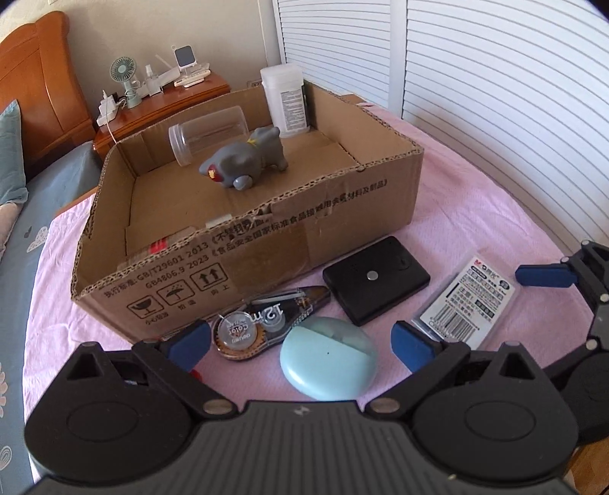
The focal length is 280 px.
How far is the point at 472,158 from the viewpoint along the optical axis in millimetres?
463

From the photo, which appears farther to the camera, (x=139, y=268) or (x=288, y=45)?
(x=288, y=45)

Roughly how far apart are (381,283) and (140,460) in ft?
0.597

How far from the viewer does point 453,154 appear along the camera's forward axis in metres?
0.295

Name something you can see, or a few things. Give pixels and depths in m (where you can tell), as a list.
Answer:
- clear jar [208,133]
- white bottle [287,99]: 0.283 m
- gray toy animal [246,162]: 0.223 m
- black flat box [375,280]: 0.198 m
- round blue case [329,358]: 0.154 m
- correction tape [263,318]: 0.187 m

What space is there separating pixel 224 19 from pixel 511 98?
113.1 cm

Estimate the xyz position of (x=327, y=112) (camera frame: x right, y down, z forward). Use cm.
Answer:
(2.9, -15.7, 28.3)

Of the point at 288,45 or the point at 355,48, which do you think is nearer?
the point at 355,48

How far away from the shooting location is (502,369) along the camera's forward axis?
0.067m

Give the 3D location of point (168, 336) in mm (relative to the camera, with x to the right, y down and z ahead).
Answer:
(-100, 60, 191)

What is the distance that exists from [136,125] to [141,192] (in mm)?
592

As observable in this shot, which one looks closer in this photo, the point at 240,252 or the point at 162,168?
the point at 240,252

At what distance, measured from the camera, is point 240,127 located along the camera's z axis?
11.93 inches

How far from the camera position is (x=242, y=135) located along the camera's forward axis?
31.4 cm

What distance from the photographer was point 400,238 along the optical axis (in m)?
0.228

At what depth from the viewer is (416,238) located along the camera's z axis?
0.227 m

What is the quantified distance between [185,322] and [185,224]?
0.095 m

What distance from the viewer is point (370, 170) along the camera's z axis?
16.4 centimetres
